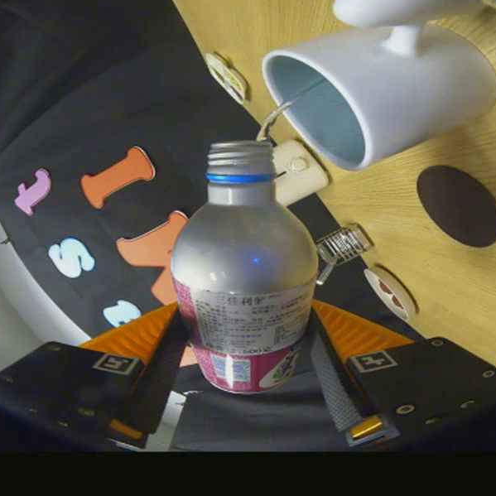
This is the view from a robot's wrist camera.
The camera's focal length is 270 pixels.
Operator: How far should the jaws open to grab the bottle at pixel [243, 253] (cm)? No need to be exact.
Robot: ~6 cm.
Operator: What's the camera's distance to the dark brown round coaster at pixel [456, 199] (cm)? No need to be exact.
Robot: ~16 cm.
